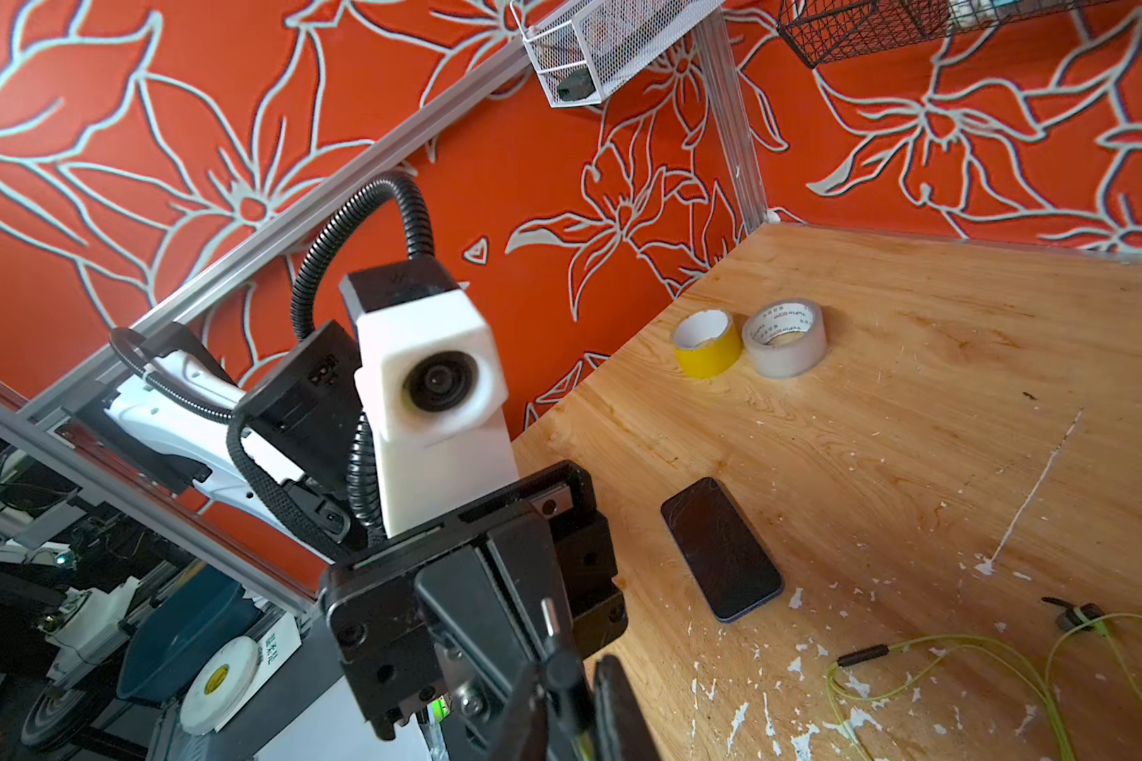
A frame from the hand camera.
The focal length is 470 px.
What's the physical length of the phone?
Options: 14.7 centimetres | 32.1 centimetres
14.7 centimetres
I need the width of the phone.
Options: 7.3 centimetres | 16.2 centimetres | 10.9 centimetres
7.3 centimetres
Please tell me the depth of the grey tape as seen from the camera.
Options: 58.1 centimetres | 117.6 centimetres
58.1 centimetres
